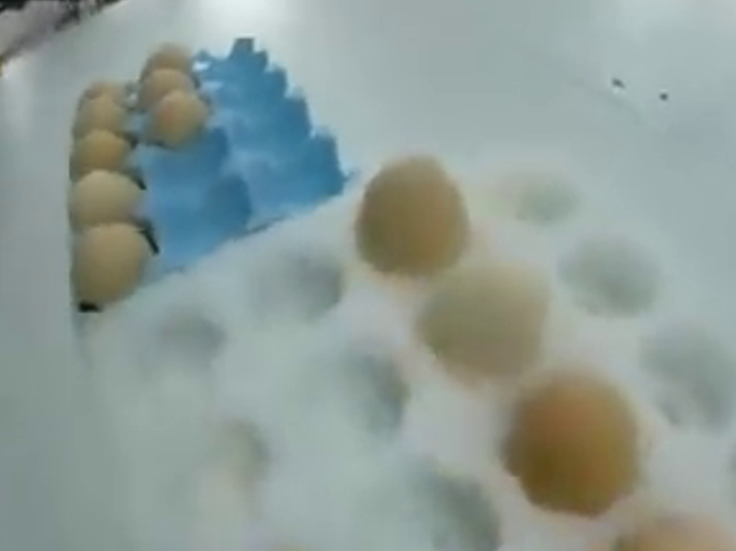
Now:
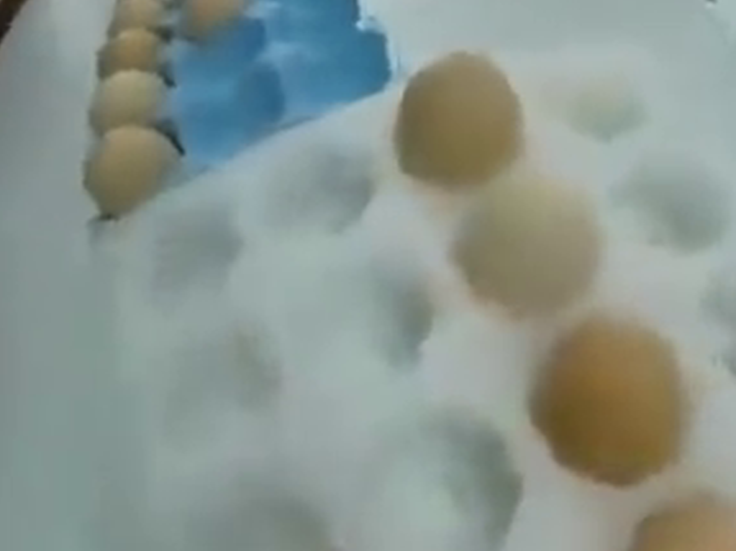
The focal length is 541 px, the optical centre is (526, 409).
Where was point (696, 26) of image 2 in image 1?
[614, 115]
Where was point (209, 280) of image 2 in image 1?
[194, 367]
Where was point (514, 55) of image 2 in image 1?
[452, 156]
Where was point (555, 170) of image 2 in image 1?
[501, 255]
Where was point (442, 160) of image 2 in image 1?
[402, 253]
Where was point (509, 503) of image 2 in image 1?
[490, 543]
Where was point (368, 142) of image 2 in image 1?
[332, 240]
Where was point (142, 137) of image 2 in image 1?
[120, 235]
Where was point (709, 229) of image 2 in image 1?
[644, 295]
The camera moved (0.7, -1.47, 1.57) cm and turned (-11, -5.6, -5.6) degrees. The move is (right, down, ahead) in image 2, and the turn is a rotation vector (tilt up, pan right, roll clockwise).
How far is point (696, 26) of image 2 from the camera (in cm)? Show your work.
Same point in image 1: (614, 115)
Lens distortion: too large to triangulate
Depth ≈ 24.9 cm
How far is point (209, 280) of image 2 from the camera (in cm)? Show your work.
Same point in image 1: (194, 367)
Lens distortion: too large to triangulate
Depth ≈ 14.8 cm
